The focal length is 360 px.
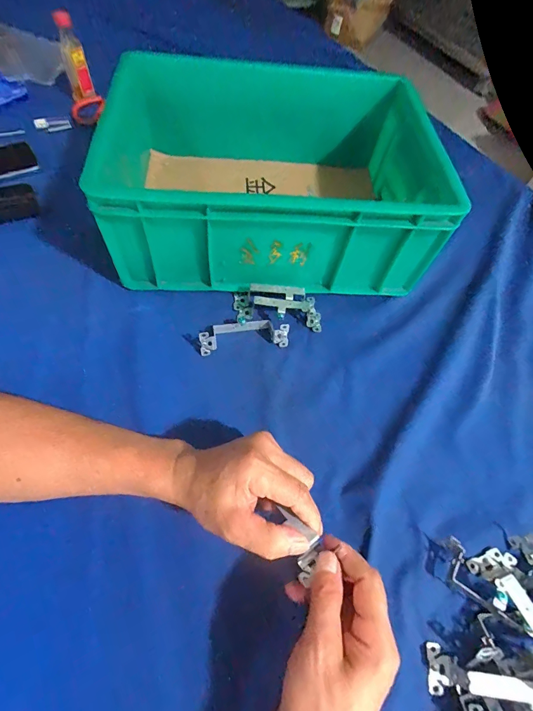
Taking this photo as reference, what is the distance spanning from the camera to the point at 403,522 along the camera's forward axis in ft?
1.145

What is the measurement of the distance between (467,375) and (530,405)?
0.269 ft

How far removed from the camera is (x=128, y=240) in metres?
0.419

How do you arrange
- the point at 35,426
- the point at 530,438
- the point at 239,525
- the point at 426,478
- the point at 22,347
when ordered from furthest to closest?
the point at 22,347, the point at 530,438, the point at 426,478, the point at 35,426, the point at 239,525

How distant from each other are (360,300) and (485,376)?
0.180m

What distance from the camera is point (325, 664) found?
0.764ft

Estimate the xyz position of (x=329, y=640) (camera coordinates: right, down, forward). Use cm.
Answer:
(4.3, 19.2, 24.2)

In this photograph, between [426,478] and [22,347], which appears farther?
[22,347]

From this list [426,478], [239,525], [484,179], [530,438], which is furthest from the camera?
[484,179]

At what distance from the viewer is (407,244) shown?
42.2 cm

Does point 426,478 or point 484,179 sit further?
point 484,179

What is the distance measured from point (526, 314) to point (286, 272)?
0.343 metres

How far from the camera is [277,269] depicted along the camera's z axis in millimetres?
463

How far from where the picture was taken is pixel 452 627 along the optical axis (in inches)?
12.25

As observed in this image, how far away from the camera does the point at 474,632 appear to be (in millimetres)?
309

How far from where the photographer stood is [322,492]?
35.9 cm

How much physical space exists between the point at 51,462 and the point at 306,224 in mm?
334

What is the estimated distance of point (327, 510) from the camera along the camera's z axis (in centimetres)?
35.0

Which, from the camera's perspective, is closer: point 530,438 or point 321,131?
point 530,438

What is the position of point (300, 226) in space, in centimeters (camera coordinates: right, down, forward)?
(3.7, -14.0, 39.3)

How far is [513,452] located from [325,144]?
0.593 m

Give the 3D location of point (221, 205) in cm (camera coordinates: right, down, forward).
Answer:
(-4.5, -14.7, 35.4)

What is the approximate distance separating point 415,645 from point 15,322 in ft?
1.831
